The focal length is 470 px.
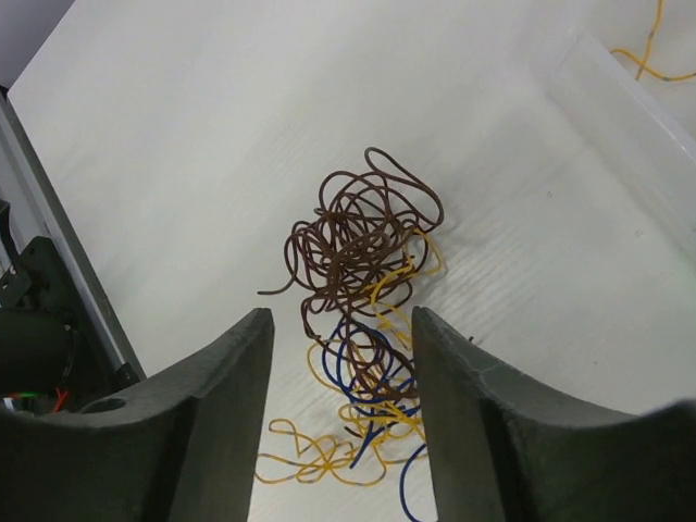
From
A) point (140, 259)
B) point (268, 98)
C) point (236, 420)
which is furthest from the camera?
point (140, 259)

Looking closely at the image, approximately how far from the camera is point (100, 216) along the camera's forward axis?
1.223 ft

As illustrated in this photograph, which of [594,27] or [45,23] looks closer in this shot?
[594,27]

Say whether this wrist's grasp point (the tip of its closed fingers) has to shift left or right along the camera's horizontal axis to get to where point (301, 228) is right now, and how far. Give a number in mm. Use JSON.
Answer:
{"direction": "left", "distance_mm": 25}

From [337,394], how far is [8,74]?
0.49 metres

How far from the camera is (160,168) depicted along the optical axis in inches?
13.89

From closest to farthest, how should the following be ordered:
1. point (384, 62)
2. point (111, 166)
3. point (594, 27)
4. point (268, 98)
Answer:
point (594, 27) → point (384, 62) → point (268, 98) → point (111, 166)

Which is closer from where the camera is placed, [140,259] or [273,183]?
[273,183]

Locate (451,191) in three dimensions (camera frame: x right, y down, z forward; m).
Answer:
(0.056, -0.038, 0.257)

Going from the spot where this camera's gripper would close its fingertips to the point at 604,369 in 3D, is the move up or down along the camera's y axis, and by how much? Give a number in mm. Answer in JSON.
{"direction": "down", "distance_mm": 32}

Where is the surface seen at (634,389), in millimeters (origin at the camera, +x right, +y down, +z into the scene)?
(127, 57, 207)

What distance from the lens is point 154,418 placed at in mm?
63

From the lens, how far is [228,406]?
92 mm

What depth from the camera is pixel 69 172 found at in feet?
1.31

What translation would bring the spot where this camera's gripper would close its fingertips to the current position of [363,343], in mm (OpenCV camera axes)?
(11, 28, 111)

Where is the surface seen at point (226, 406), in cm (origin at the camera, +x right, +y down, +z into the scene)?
(-2.3, 2.8, 9.0)

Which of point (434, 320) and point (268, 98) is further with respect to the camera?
point (268, 98)

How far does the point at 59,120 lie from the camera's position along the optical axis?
41.6cm

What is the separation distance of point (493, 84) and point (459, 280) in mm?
109

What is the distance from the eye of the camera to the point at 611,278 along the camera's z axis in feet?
0.72

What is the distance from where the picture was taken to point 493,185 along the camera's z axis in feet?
0.81

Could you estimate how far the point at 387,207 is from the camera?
262 mm

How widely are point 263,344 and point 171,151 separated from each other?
0.885 ft

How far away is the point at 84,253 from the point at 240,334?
0.33 meters

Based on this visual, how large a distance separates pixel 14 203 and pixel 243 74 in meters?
0.26

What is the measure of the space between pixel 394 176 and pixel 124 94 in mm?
255

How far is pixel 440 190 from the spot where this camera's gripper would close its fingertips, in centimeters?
13.5
